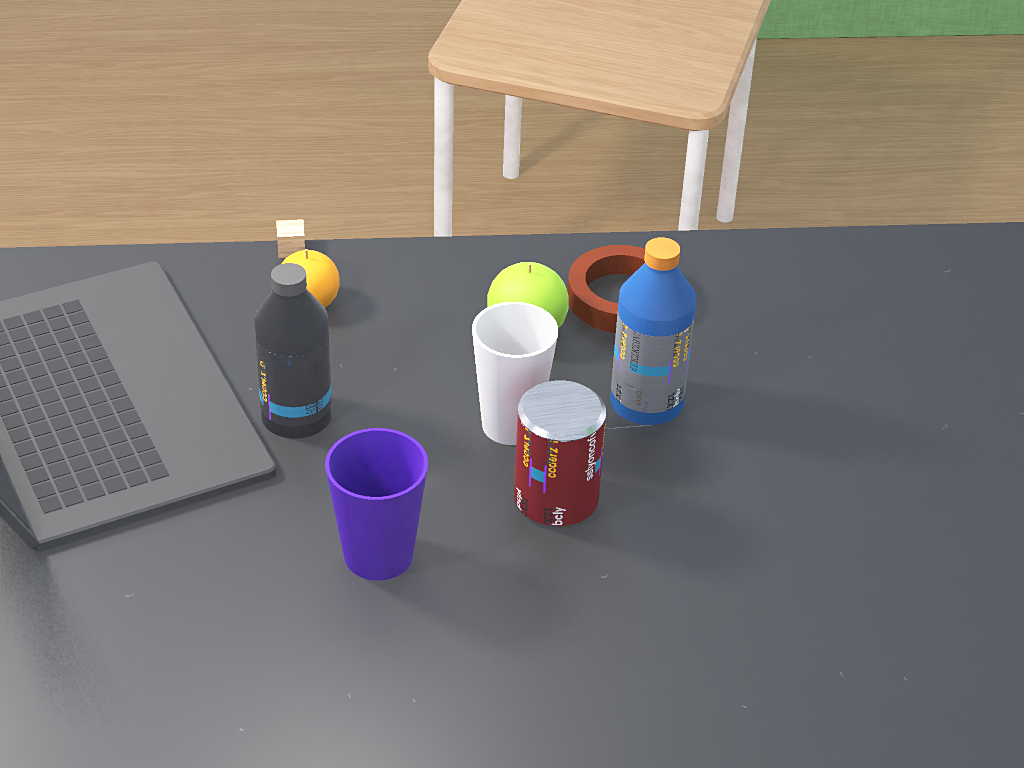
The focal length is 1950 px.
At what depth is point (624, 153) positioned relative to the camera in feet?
11.322

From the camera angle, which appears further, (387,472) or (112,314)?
(112,314)

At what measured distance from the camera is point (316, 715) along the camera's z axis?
1.518 m

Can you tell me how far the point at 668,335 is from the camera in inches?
67.26

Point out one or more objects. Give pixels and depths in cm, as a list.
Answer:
- can (559, 453): 161.5 cm

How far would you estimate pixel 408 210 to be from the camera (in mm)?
3306

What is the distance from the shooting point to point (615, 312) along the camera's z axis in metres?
1.859

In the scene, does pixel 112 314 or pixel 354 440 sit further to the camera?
pixel 112 314

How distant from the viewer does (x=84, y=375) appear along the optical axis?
1.785m

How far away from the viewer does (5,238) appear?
10.547ft

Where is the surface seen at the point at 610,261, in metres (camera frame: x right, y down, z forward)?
(0.097, -0.121, 1.928)

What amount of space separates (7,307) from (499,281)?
46.9cm

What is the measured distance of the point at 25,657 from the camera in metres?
1.553

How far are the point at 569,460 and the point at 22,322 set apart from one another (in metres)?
0.566

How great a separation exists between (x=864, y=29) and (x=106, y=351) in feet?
7.542

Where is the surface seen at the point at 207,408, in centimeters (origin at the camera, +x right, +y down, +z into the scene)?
(-27.4, 2.2, 175.8)

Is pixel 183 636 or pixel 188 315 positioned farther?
pixel 188 315

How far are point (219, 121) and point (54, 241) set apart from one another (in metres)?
0.427
